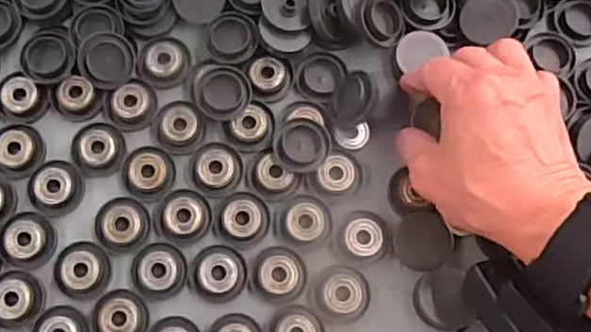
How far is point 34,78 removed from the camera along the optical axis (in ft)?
1.163

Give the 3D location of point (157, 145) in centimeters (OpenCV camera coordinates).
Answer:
(-8.6, -1.3, 36.4)

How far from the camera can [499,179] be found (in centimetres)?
28.7

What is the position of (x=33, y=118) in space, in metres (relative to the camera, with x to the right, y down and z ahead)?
(-0.161, -0.029, 0.356)

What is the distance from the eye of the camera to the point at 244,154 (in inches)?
14.27

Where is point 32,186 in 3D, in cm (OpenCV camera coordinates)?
(-15.5, 1.2, 34.1)

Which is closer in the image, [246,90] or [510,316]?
[510,316]

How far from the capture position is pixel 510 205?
0.285m

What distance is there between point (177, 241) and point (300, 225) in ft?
0.237

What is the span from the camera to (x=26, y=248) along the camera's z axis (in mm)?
332

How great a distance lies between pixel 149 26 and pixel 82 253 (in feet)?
0.482

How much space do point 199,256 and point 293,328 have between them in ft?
0.217

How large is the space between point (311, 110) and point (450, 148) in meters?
0.100

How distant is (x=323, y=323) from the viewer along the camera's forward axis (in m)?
0.342

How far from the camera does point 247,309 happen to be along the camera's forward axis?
342 mm

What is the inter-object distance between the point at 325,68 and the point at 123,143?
0.439 feet

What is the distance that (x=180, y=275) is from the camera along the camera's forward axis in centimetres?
34.2

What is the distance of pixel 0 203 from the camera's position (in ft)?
1.108

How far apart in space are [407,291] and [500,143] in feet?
0.359
